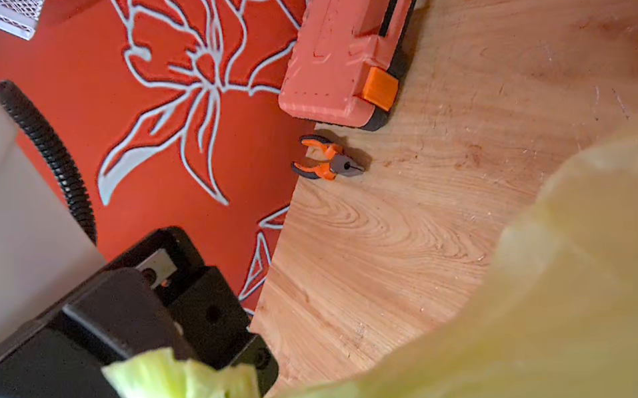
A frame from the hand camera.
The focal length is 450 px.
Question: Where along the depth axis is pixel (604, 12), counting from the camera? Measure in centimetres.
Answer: approx. 36.3 centimetres

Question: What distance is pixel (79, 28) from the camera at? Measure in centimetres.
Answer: approx. 55.0 centimetres

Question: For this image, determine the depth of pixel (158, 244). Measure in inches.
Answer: approx. 5.7 inches

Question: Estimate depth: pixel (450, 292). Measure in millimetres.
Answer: approx. 403 millimetres

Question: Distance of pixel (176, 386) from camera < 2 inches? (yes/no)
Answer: no

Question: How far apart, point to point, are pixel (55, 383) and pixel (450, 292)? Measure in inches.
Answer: approx. 14.0 inches

